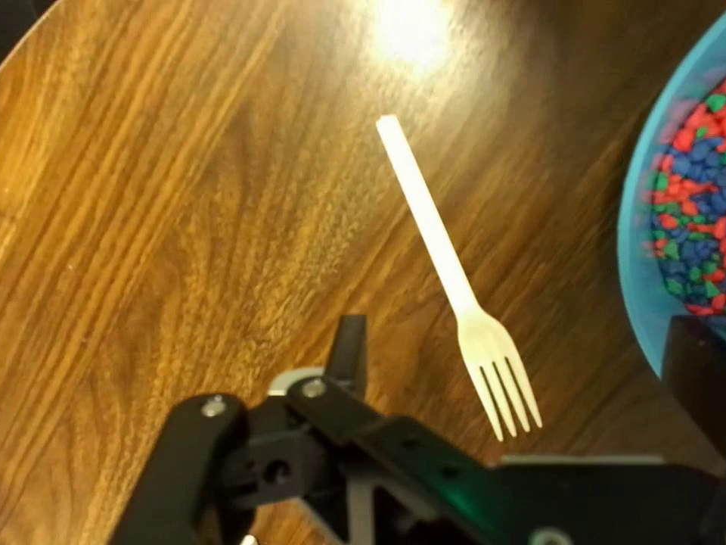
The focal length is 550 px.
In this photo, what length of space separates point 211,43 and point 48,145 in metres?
0.09

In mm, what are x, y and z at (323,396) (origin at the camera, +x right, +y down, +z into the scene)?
(-8, 25, 113)

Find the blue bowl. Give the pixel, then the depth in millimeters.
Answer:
(637, 227), 196 millimeters

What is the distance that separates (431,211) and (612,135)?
82mm

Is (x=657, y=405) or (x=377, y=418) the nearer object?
(x=377, y=418)

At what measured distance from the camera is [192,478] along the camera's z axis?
0.299 feet

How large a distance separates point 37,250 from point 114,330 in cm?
5.3

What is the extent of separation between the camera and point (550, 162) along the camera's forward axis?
23.1 centimetres

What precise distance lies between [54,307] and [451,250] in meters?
0.20

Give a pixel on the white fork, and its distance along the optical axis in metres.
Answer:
(443, 254), 0.247 metres

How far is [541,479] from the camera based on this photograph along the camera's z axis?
3.47 inches

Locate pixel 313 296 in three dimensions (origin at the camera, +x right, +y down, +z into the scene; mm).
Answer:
(-23, 11, 266)

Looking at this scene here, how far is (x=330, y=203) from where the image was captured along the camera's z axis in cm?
25.4

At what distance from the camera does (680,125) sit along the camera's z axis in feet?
0.67

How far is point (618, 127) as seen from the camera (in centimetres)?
22.2

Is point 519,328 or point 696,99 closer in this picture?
point 696,99

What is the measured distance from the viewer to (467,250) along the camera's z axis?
0.25 metres

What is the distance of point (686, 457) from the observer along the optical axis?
0.827 feet

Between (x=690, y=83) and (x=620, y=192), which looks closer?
(x=690, y=83)
